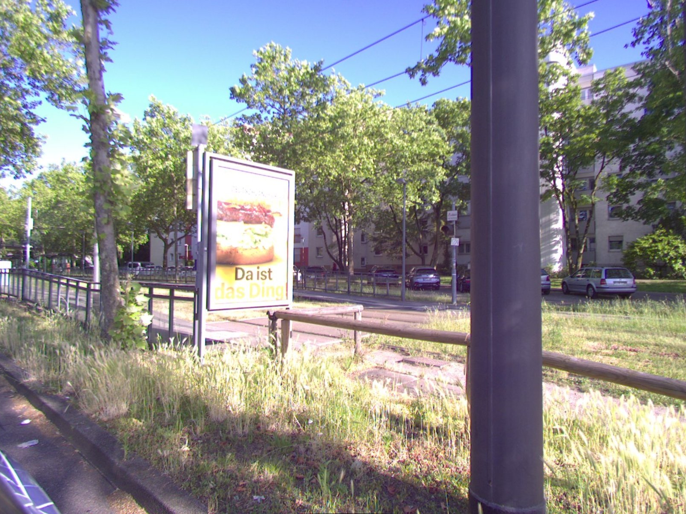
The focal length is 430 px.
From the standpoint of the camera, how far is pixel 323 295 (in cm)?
1814

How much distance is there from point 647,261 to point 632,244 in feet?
6.98

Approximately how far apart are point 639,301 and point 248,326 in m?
17.4

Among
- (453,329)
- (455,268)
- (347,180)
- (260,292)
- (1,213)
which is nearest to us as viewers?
(260,292)

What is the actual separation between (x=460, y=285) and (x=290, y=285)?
2023 centimetres

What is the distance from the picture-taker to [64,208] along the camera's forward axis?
55.3 meters

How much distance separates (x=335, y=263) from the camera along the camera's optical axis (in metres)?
43.9

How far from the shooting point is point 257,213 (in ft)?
19.3

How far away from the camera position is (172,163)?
2852 centimetres

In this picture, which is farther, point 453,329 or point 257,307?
point 453,329

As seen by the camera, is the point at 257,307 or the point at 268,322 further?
the point at 268,322

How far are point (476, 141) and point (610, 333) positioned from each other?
8.22 m

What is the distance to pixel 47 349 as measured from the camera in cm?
698

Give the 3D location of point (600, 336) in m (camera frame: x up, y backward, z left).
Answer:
(-1.49, -8.20, -4.98)

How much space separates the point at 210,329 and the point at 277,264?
13.7 ft

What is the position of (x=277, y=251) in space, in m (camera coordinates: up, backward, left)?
(0.07, -6.09, 0.93)

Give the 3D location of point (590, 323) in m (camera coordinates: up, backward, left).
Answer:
(-1.49, -9.71, -5.66)

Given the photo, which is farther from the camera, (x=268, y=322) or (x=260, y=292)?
(x=268, y=322)

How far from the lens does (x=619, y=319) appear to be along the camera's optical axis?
9.58 metres

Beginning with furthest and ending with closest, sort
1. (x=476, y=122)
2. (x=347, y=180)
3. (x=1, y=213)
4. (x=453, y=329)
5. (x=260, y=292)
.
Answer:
(x=1, y=213)
(x=347, y=180)
(x=453, y=329)
(x=260, y=292)
(x=476, y=122)

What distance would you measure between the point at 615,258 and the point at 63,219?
58.0 metres

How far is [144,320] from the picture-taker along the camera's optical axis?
5.46 metres

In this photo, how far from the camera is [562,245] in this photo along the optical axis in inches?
1464
